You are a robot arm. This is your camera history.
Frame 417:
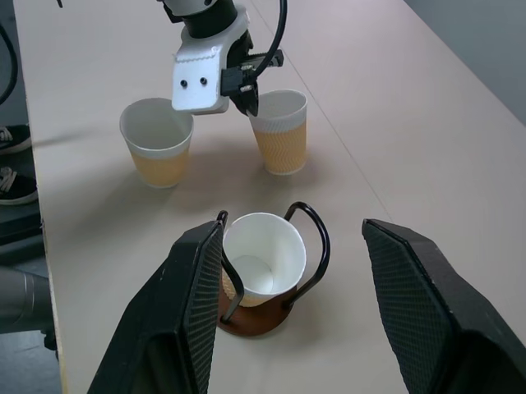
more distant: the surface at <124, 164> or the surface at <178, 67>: The surface at <124, 164>.
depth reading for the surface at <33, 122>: 40 cm.
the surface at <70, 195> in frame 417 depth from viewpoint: 36 cm.
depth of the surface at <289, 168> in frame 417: 41 cm.
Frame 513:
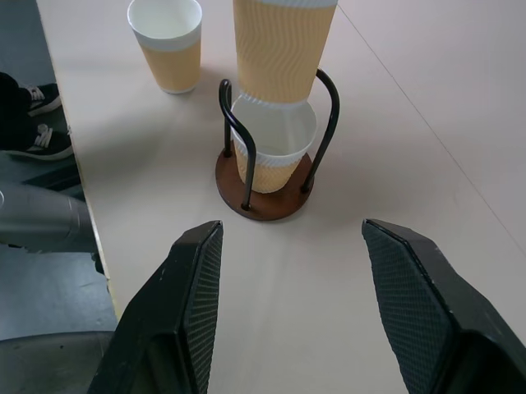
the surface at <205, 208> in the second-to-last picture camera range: 38 cm.
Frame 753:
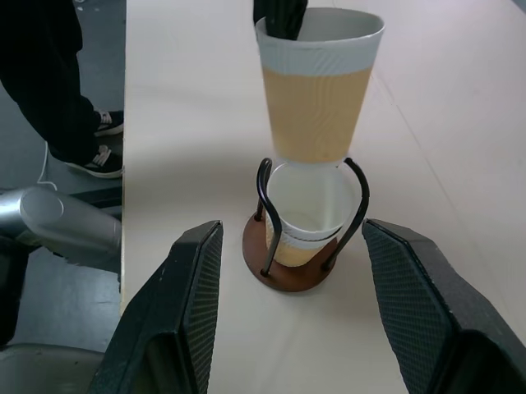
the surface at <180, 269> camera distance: 7 cm.
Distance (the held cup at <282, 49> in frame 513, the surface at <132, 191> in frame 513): 22 cm.
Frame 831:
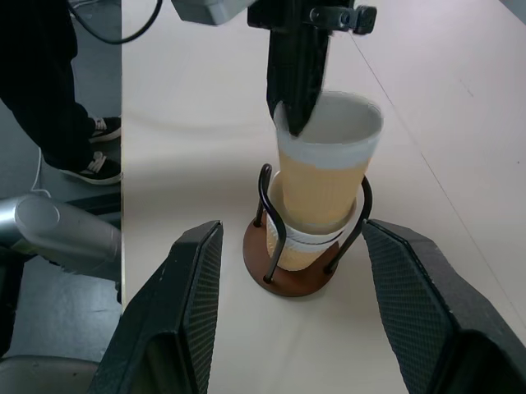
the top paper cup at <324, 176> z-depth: 19 cm.
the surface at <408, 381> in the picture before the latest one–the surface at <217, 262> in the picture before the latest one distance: 5 cm.
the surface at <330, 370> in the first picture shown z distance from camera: 32 cm.
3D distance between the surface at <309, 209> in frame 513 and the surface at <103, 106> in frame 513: 26 cm.
